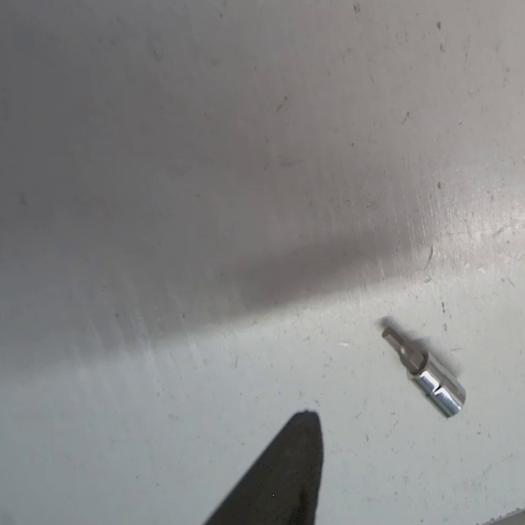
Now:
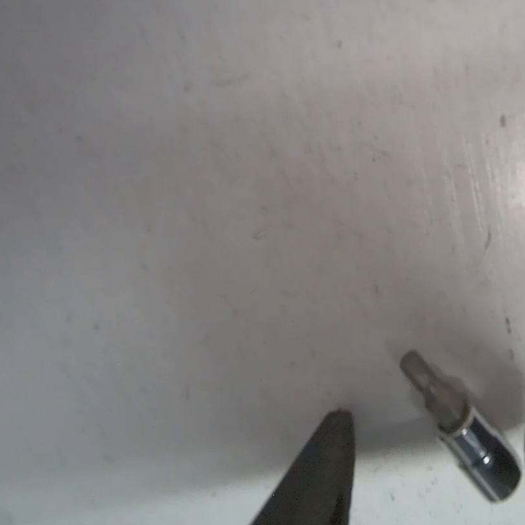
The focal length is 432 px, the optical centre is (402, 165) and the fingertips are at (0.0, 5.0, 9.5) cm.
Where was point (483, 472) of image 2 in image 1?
[440, 398]
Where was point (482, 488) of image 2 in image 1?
[440, 407]
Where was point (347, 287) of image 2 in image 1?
[348, 284]
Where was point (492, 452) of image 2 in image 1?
[445, 385]
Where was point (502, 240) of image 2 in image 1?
[439, 253]
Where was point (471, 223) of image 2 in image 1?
[421, 243]
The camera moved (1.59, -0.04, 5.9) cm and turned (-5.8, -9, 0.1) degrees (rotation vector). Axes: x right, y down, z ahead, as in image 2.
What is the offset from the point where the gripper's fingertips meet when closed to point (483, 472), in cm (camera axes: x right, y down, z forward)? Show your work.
In image 1: (440, 398)
Lens distortion: small
Corrected for the turn = (440, 398) rotated by (5.8, 9, -0.1) degrees = (507, 349)
Shift in y = 349 - 472 = -123 px
Pixels from centre = 349 - 165 = 184 px
Depth = (focal length × move down - pixels from centre × move ahead) / shift = (432 × (-0.04) - 184 × 5.9) / (-123) = (-17.28 - 1085.6) / (-123) = -1102.88 / (-123) = 9.0 cm
Right of the camera ≈ 1.7 cm
Down from the camera ≈ 6.0 cm
From the fingertips = (right, down, depth) - fingertips = (1.7, 6.0, 9.0) - (0.0, 5.0, 9.5) = (1.7, 1.0, -0.5) cm
Between the fingers? yes
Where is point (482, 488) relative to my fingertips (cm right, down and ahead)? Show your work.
In image 1: (440, 407)
Lens distortion: small
Corrected for the turn = (440, 407) rotated by (5.8, 9, -0.1) degrees = (507, 358)
Shift in y = 358 - 488 = -130 px
Pixels from centre = 358 - 165 = 193 px
Depth = (focal length × move down - pixels from centre × move ahead) / shift = (432 × (-0.04) - 193 × 5.9) / (-130) = (-17.28 - 1138.7) / (-130) = -1155.98 / (-130) = 8.9 cm
Right of the camera ≈ 1.6 cm
Down from the camera ≈ 6.2 cm
From the fingertips = (right, down, depth) - fingertips = (1.6, 6.2, 8.9) - (0.0, 5.0, 9.5) = (1.6, 1.2, -0.6) cm
Between the fingers? yes
